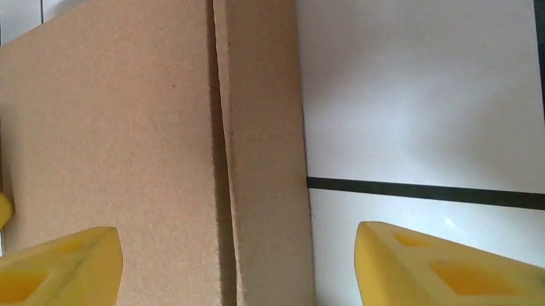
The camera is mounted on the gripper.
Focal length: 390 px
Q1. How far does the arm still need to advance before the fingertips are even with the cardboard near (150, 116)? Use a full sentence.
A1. The forward offset of the cardboard near (150, 116) from the gripper's fingertips along the approach axis is 5.2 centimetres.

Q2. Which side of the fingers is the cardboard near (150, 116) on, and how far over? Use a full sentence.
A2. The lateral offset of the cardboard near (150, 116) from the gripper fingertips is 2.9 centimetres left.

